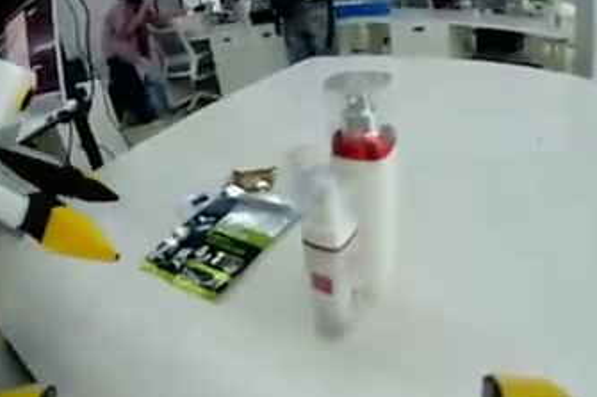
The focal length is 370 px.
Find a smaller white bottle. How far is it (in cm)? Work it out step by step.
Location: (327, 218)
Edge pixels: (305, 251), (353, 251)
Size in pixels = 353 - 305 = 48 px
Physical size ~ 2.9 cm
Depth = focal length * physical size / size in pixels = 370 * 2.9 / 48 = 22.4 cm
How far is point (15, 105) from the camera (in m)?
0.21
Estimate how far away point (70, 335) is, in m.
0.30
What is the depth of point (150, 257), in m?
0.38
